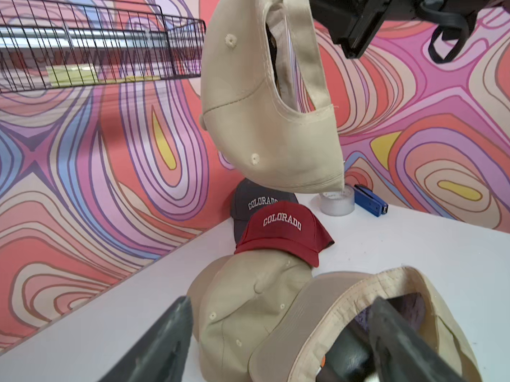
Quick check: fingertips to the red cap located at 284,227, along the approach axis, how far? 32.5 centimetres
Tell me whether the red cap located at 284,227 sits left of the fingers. (Y/N) N
Is 40 centimetres more than the distance from the fingertips to the strap located at 296,1? (Y/N) Y
